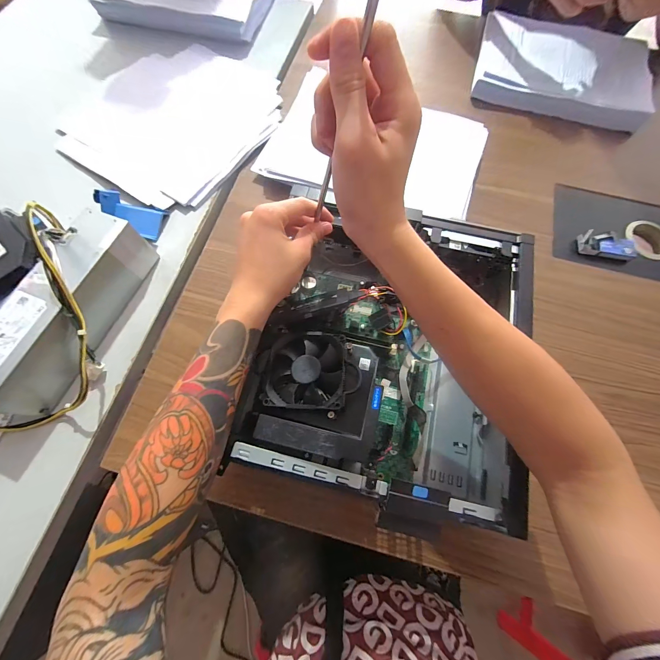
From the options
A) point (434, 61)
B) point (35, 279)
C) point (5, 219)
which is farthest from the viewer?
point (434, 61)

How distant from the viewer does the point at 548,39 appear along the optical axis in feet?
1.92

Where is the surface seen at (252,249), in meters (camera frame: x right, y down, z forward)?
(-0.067, -0.071, 0.264)

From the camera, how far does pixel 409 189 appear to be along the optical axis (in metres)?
0.50

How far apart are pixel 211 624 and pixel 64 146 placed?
4.203ft

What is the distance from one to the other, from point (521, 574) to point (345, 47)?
487 millimetres

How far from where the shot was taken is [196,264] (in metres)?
0.44

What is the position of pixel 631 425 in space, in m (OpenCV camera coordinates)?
(0.387, 0.123, 0.375)

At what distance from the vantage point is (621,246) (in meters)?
0.44

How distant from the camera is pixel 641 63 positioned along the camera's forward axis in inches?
22.66

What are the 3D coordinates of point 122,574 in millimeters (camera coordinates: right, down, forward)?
(-133, 157, 193)

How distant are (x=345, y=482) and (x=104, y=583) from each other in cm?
17.3

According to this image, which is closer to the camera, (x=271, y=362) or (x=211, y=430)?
(x=211, y=430)

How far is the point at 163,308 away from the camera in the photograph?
40.9 cm

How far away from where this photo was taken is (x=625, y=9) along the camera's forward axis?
51.1 cm

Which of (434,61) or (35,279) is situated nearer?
(35,279)

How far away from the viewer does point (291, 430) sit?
0.883ft

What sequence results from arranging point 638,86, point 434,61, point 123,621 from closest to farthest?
point 123,621 < point 638,86 < point 434,61

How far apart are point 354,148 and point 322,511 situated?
35.7 centimetres

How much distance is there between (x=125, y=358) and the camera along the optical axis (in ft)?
1.25

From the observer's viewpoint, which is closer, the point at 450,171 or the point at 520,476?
the point at 520,476

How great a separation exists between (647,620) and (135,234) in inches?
22.15

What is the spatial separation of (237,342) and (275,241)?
0.10 meters
